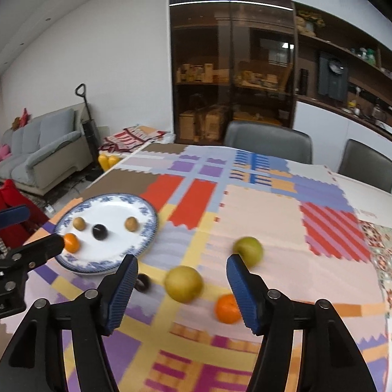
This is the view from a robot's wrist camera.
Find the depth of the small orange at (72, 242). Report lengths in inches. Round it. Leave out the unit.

10

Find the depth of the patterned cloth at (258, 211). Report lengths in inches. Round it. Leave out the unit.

15

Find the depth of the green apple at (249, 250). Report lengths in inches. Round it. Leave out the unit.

10

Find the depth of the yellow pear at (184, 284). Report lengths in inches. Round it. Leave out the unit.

8

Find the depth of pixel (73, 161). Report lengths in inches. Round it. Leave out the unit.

68

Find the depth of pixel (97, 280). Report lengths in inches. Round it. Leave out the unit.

9

